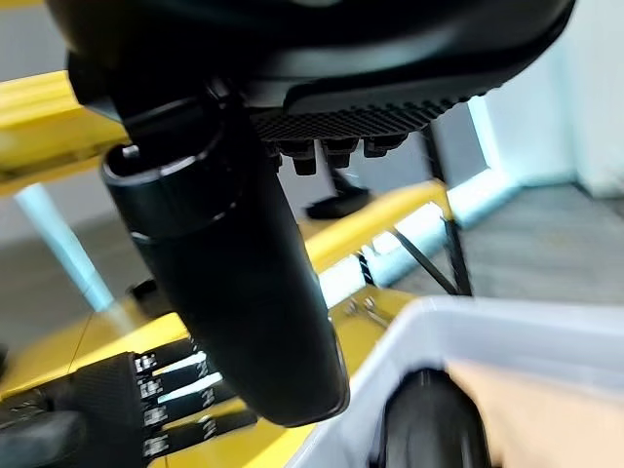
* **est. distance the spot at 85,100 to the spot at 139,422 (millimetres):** 246
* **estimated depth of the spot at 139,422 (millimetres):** 218
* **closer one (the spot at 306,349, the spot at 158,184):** spot at 158,184
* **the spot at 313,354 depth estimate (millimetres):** 77
